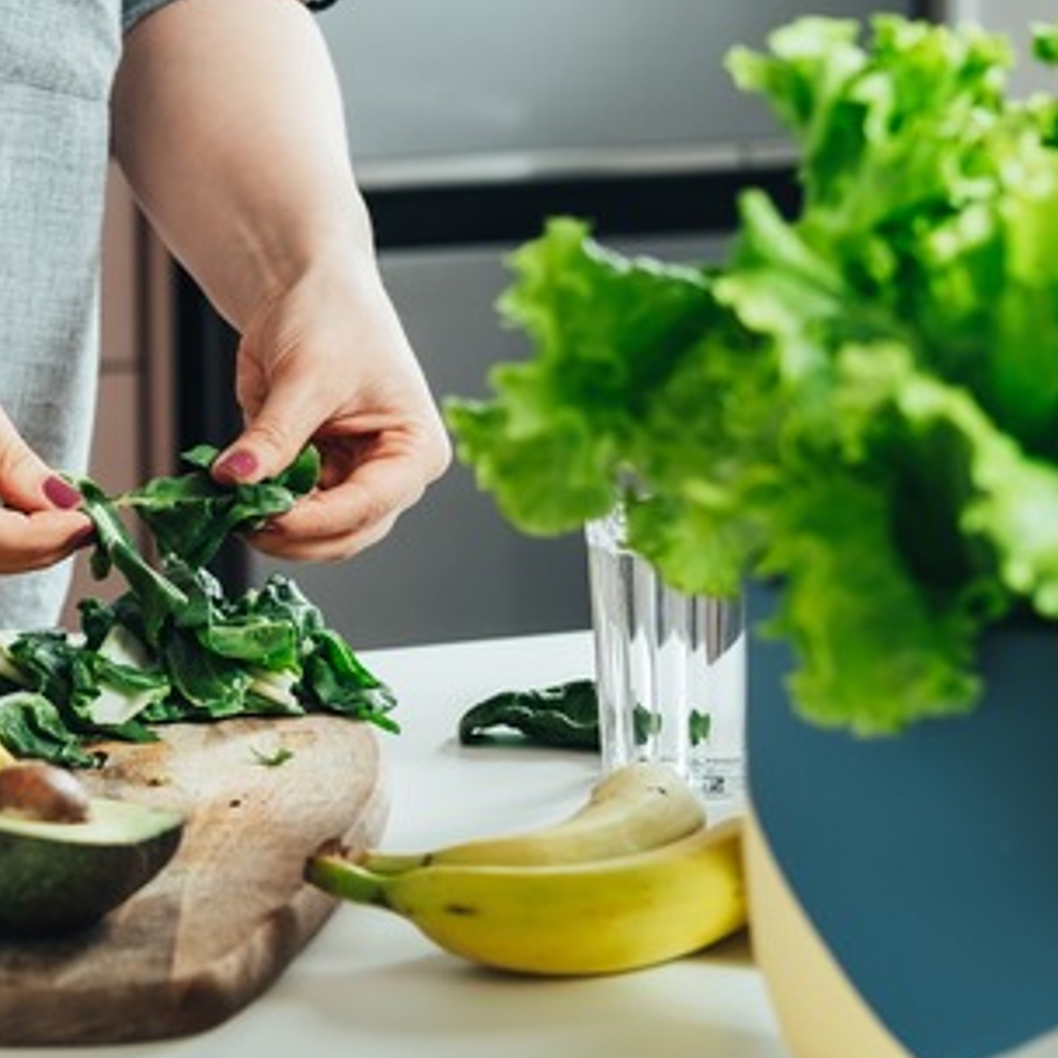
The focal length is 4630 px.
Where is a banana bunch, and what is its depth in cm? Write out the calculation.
Pixel: (569, 882)
Endpoints: (311, 882), (739, 868)
Size in pixels = √((739 - 311)² + (882 - 868)²) = 428 px
Real size ≈ 14.4 cm
Distance from the camera = focal length × real size / size in pixels = 4630 × 14.4 / 428 = 155.8 cm
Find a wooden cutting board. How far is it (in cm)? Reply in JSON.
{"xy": [106, 962], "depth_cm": 152.3}
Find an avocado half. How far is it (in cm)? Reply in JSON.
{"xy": [36, 857], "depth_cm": 151.2}
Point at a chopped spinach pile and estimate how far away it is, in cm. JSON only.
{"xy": [158, 631], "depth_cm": 183.8}
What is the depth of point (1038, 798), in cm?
131.5
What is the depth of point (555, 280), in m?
1.356
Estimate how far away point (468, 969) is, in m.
1.577
